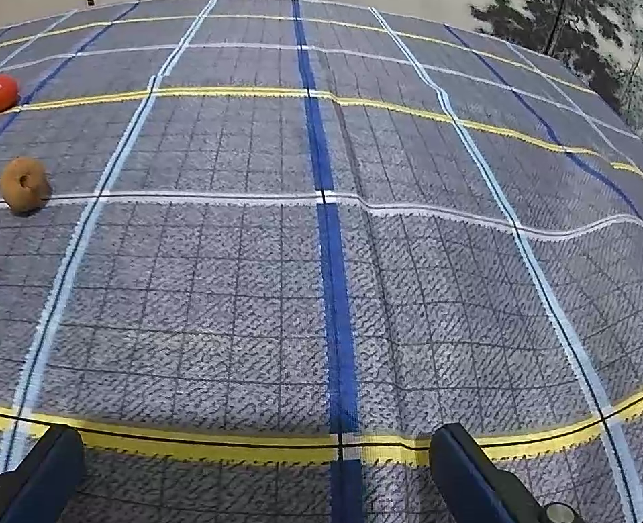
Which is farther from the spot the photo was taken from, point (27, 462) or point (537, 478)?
I think point (537, 478).
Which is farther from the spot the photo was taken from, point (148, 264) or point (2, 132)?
I think point (2, 132).
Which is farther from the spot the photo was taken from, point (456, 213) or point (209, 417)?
I think point (456, 213).
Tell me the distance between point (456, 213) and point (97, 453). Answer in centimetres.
Just about 18.1 cm.
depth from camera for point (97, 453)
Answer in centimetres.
Around 9.8 cm.
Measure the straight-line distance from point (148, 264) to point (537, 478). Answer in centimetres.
The distance is about 16.2 cm.
